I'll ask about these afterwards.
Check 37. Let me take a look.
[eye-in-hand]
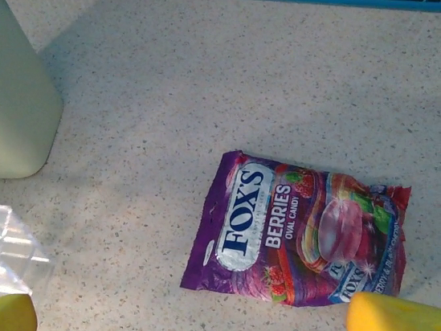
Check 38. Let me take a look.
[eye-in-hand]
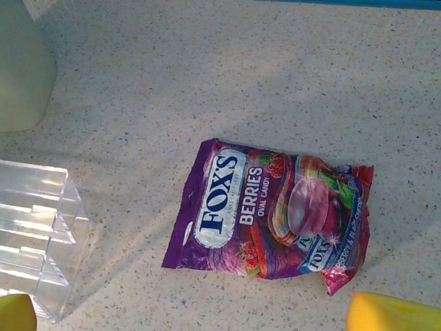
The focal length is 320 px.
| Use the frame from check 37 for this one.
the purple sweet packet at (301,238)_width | 0.11 m. |
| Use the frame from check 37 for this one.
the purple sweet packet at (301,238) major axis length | 0.16 m. |
